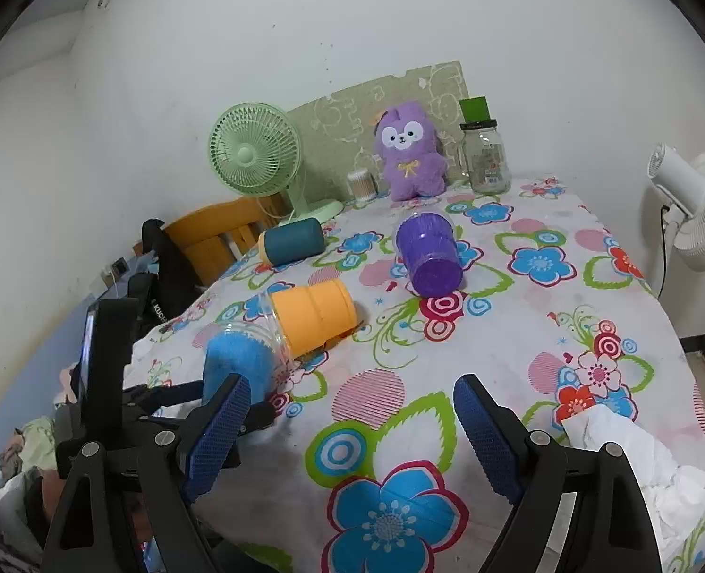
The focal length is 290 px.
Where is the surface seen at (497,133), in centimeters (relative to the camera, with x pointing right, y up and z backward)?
(26.3, 28.0, -42.8)

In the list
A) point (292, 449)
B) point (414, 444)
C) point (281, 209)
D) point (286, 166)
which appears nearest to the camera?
point (414, 444)

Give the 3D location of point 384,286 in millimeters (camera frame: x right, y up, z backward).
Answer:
(37, -1, -342)

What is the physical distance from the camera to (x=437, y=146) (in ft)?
1.931

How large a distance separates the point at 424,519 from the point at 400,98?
0.715m

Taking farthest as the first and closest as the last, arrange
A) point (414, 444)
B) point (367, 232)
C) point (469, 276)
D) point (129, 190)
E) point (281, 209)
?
point (129, 190)
point (281, 209)
point (367, 232)
point (469, 276)
point (414, 444)

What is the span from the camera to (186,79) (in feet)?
2.085

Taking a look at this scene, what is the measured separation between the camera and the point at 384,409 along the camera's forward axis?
201 mm

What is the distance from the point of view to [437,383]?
0.203 metres

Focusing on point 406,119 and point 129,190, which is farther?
point 129,190

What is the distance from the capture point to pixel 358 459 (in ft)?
0.562

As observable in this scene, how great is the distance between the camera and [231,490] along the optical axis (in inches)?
6.68

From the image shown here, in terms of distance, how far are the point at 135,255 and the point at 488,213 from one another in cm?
156.7

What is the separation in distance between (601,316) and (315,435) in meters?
0.262

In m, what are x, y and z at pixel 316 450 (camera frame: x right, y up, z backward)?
(-0.027, -0.119, -0.187)

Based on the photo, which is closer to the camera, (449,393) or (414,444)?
(414,444)

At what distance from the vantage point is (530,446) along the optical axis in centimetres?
6.4

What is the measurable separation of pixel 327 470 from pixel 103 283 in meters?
1.476

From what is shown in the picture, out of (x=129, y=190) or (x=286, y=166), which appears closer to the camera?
(x=286, y=166)

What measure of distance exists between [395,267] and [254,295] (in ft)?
0.755

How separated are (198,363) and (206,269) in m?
0.850

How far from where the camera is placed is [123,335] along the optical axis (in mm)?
121

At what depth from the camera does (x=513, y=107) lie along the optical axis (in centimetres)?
47.7
